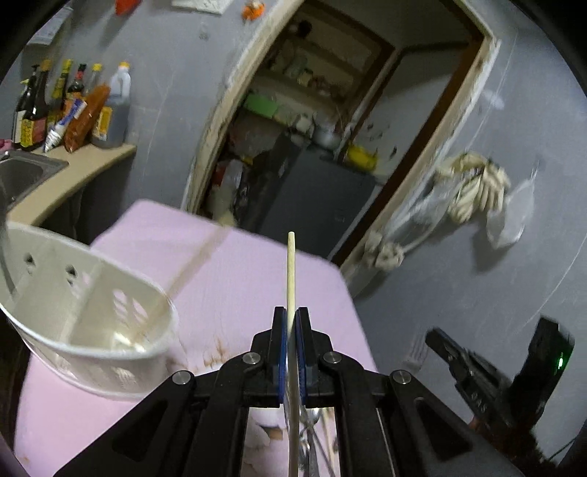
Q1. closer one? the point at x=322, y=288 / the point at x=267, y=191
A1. The point at x=322, y=288.

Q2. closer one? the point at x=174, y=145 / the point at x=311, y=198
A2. The point at x=174, y=145.

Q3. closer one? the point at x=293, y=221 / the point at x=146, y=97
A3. The point at x=146, y=97.

